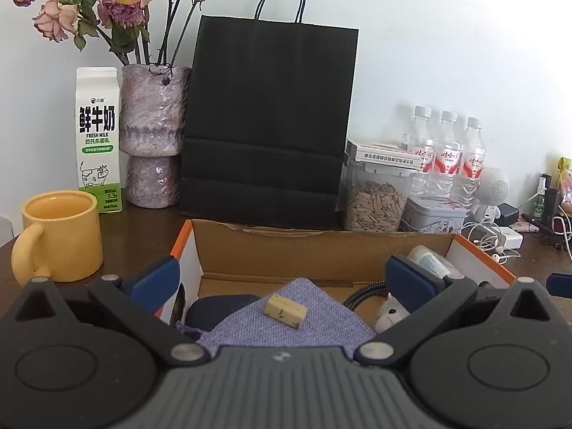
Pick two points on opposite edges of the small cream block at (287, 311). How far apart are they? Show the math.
Actual span ≈ 3.1 cm
Endpoints: (266, 302), (304, 319)
Span in the image = √((304 - 266)² + (319 - 302)²) = 42 px
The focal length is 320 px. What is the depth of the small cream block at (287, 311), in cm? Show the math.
Depth = focal length · actual span / span in the image = 320 · 3.1 / 42 = 23.6 cm
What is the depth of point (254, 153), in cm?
50.0
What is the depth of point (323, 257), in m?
0.354
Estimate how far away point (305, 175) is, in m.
0.505
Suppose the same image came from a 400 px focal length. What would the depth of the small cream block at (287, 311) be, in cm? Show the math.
Depth = focal length · actual span / span in the image = 400 · 3.1 / 42 = 29.5 cm
